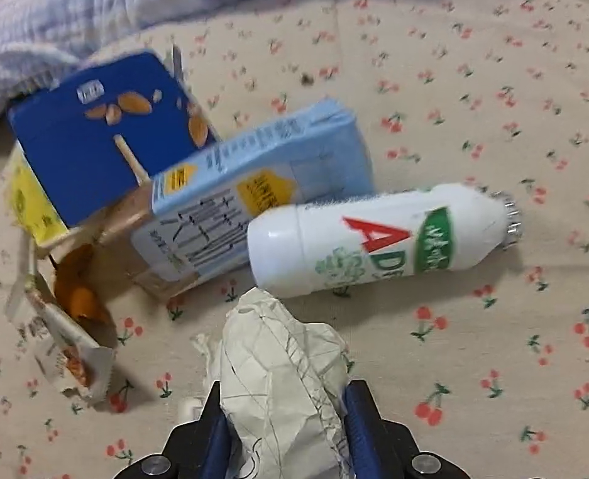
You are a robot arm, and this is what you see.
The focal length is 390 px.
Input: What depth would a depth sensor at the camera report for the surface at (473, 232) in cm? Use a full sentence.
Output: The estimated depth of the surface at (473, 232) from the camera is 14 centimetres.
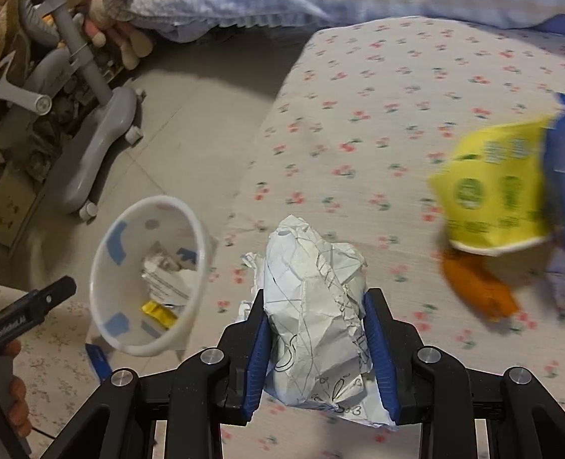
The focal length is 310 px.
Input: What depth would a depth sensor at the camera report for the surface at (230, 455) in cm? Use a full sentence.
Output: The estimated depth of the surface at (230, 455) from the camera is 19 centimetres.
